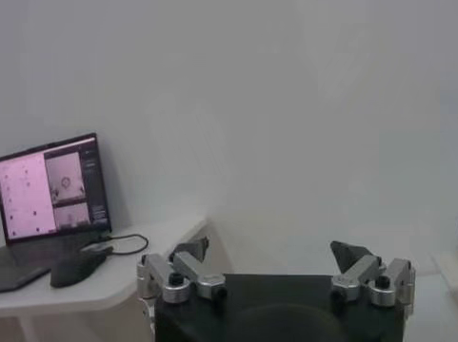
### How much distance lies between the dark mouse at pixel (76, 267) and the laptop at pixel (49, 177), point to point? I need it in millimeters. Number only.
421

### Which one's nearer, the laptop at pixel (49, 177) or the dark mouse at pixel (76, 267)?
dark mouse

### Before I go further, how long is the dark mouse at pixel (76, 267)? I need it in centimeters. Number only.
11

